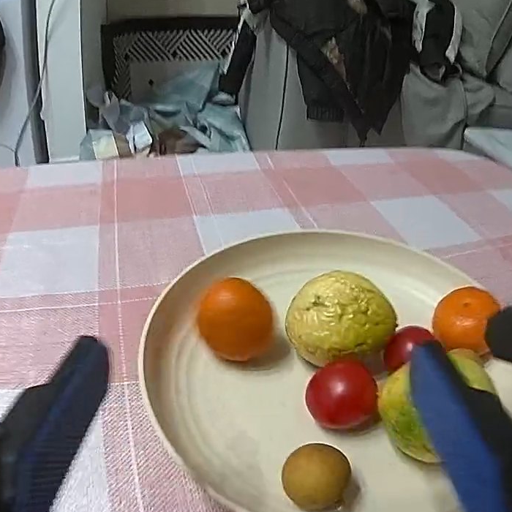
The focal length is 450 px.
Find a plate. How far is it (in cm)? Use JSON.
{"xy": [227, 420], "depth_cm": 19.1}
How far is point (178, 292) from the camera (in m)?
0.234
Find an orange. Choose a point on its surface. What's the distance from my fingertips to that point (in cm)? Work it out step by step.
Where the fingertips would meet: at (259, 339), depth: about 13.1 cm
Orange: at (235, 318), depth: about 20.6 cm
Forward = object depth - fingertip depth = 20.6 - 13.1 = 7.5 cm
Right of the fingertips: about -1.1 cm
Down from the fingertips: about 1.0 cm
Straight-line distance = sqrt(forward^2 + right^2 + down^2) = sqrt(7.5^2 + (-1.1)^2 + 1.0^2) = 7.6 cm
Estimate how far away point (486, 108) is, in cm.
115.7
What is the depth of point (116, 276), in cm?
28.1
